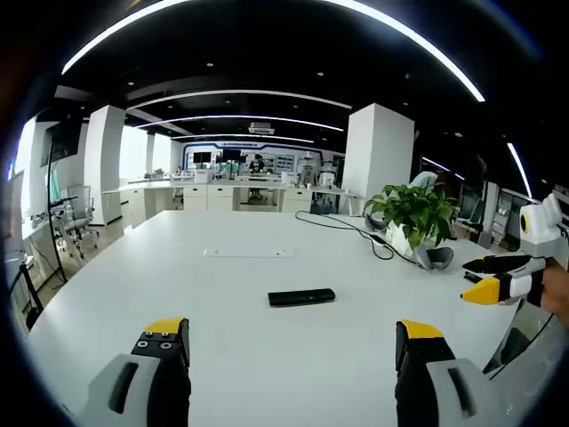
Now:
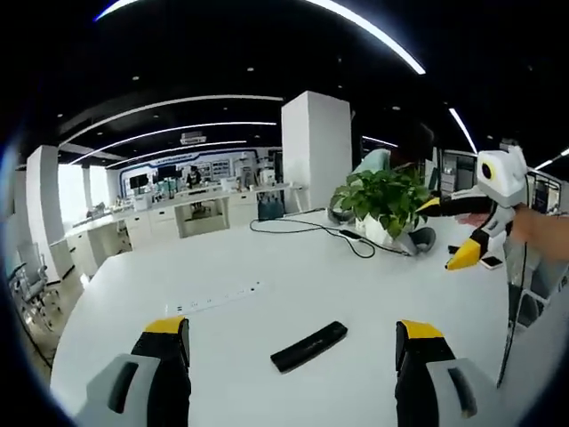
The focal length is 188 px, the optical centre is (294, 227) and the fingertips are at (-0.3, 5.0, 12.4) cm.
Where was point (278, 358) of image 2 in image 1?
[273, 296]
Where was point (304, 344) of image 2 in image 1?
[297, 294]
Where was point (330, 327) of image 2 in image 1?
[322, 291]
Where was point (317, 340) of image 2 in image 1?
[309, 295]
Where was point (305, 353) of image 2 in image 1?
[295, 300]
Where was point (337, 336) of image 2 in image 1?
[325, 298]
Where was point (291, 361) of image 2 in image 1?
[282, 301]
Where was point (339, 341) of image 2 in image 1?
[326, 302]
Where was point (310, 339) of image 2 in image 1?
[303, 293]
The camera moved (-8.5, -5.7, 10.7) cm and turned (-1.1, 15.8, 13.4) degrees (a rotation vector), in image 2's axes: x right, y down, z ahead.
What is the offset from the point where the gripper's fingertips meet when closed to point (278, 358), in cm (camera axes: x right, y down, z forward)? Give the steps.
In image 1: (273, 296)
Lens distortion: too large to triangulate
Estimated depth ≈ 25.4 cm
Right of the camera ≈ -2.6 cm
Down from the camera ≈ 21.6 cm
Offset = (right, down, depth) - fingertips = (-2.6, 21.6, 25.4) - (-0.3, 5.0, 12.4) = (-2.3, 16.6, 13.0) cm
Is that point where the fingertips would close? no
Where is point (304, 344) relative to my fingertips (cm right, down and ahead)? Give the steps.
In image 1: (297, 294)
Lens distortion: too large to triangulate
Estimated depth ≈ 28.4 cm
Right of the camera ≈ 1.8 cm
Down from the camera ≈ 20.4 cm
Offset = (right, down, depth) - fingertips = (1.8, 20.4, 28.4) - (-0.3, 5.0, 12.4) = (2.1, 15.4, 16.0) cm
Is that point where the fingertips would close? no
